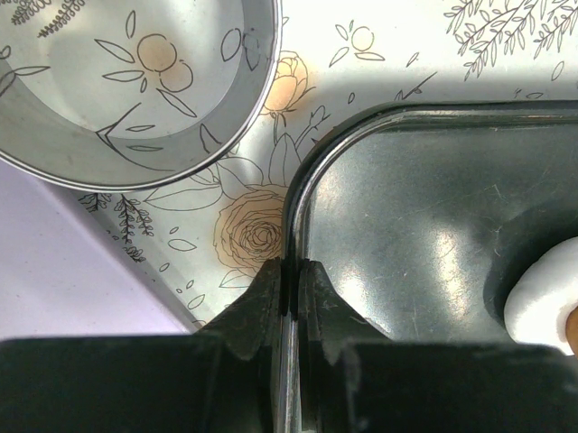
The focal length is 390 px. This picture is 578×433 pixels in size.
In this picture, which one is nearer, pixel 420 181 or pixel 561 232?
pixel 420 181

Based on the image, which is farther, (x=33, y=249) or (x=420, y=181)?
(x=420, y=181)

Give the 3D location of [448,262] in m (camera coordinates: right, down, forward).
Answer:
(0.076, 0.022, 0.182)

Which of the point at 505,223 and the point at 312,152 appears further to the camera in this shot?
the point at 505,223

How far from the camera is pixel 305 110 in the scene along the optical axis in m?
0.131

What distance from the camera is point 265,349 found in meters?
0.065

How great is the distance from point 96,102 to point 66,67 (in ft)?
0.037

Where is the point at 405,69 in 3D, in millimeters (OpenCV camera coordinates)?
(40, -51, 134)

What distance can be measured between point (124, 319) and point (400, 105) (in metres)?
0.130

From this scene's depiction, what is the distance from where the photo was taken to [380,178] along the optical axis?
0.152 m

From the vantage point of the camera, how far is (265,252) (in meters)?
0.154

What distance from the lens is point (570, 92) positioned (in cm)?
15.7

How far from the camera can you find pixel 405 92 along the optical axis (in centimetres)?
13.8

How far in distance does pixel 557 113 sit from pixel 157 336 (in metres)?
0.169

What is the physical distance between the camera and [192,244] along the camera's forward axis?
14.4cm

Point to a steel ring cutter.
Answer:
(51, 149)

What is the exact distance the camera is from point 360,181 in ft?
0.493

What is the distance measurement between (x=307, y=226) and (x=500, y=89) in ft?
0.301
